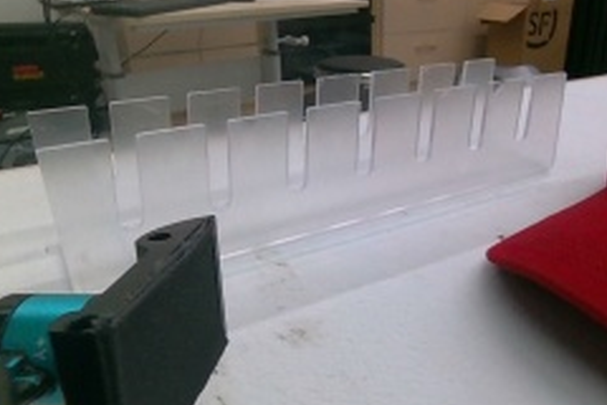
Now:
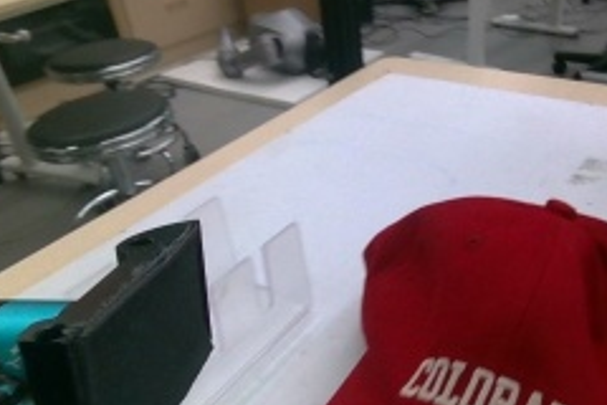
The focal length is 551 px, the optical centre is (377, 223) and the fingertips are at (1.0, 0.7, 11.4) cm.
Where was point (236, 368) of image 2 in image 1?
[473, 187]
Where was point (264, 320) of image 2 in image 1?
[507, 164]
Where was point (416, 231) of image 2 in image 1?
out of view
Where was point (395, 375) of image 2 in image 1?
out of view
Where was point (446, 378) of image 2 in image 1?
out of view
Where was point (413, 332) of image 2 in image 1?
out of view
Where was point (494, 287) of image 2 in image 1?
out of view
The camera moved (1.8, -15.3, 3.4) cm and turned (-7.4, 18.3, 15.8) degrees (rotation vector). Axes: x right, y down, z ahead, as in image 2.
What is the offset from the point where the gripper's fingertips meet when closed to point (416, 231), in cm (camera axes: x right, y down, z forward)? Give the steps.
Same point in image 1: out of view, so can't triangulate
Depth ~ 28.7 cm
Right of the camera = (x - centre x) * depth / focal length = (416 - 377) * 28.7 / 551 = 2.0 cm
Down from the camera = (y - centre y) * depth / focal length = (231 - 223) * 28.7 / 551 = 0.4 cm
From the fingertips = (right, down, depth) - fingertips = (2.0, 0.4, 28.7) - (1.0, 0.7, 11.4) = (1.0, -0.3, 17.3) cm
Between the fingers? no
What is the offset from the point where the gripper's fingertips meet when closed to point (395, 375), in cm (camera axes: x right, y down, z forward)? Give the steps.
Same point in image 1: out of view, so can't triangulate
Depth ~ 24.3 cm
Right of the camera = (x - centre x) * depth / focal length = (395 - 377) * 24.3 / 551 = 0.8 cm
Down from the camera = (y - centre y) * depth / focal length = (375 - 223) * 24.3 / 551 = 6.7 cm
From the fingertips = (right, down, depth) - fingertips = (0.8, 6.7, 24.3) - (1.0, 0.7, 11.4) = (-0.2, 6.0, 12.9) cm
Between the fingers? no
